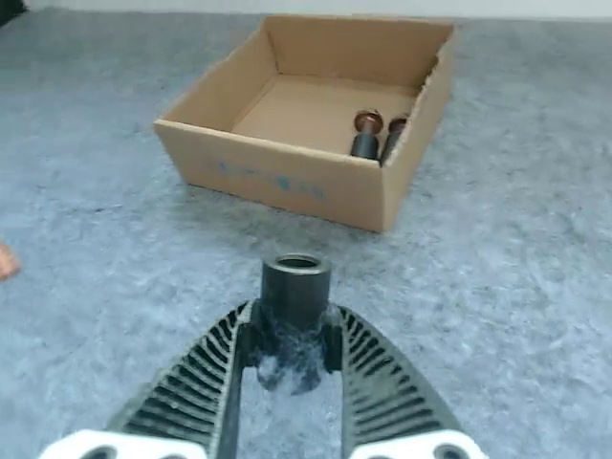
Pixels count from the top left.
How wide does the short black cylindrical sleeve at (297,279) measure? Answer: 0.017 meters.
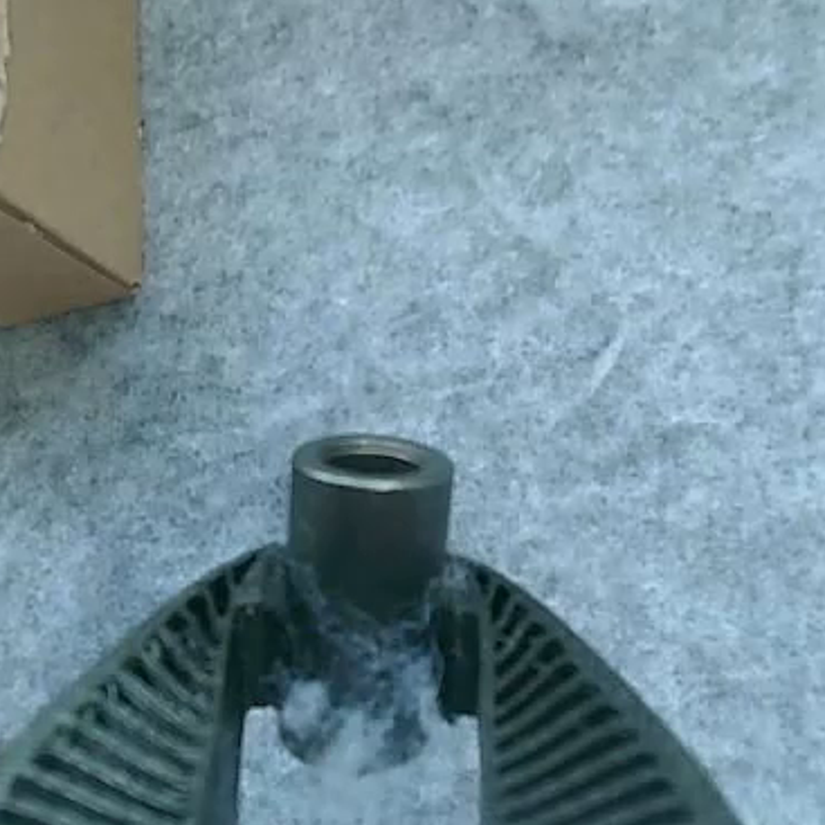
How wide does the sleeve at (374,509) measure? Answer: 0.018 meters.
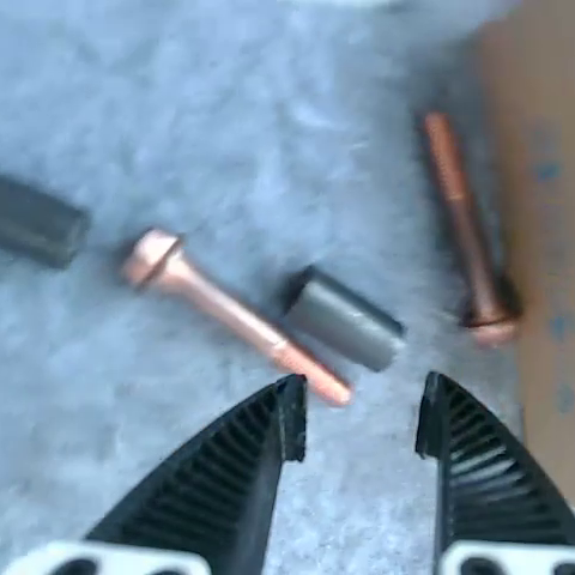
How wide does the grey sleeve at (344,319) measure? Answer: 0.017 meters.
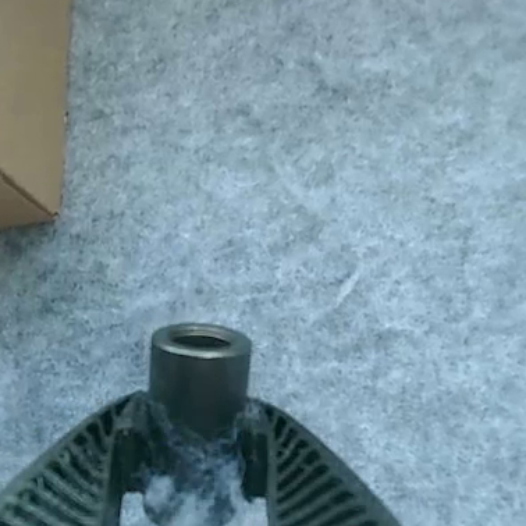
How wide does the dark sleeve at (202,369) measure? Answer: 0.018 meters.
